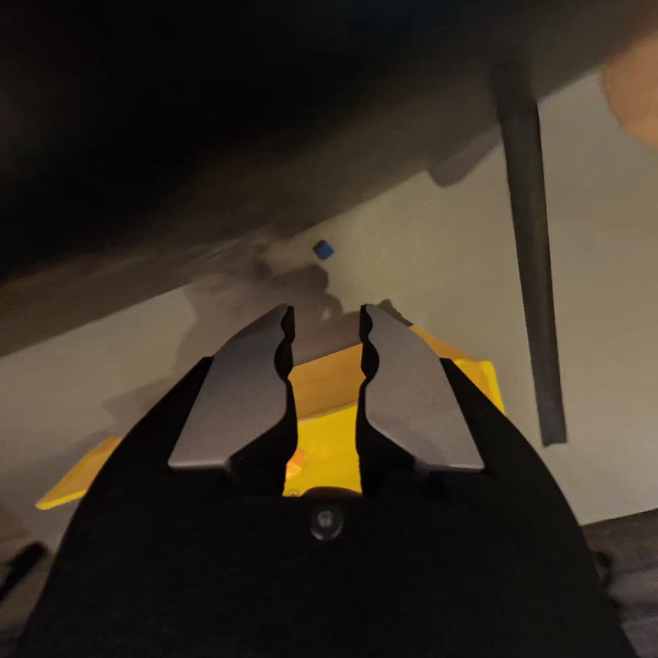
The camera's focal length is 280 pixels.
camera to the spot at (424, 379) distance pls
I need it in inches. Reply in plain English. Around 3.3 in.
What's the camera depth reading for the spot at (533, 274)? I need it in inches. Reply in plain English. Its depth is about 8.8 in.
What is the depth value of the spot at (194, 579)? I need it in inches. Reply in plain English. It's 1.7 in away.
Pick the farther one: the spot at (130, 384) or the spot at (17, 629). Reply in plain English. The spot at (17, 629) is the farther one.
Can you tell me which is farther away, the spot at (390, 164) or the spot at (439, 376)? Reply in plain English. The spot at (390, 164) is the farther one.
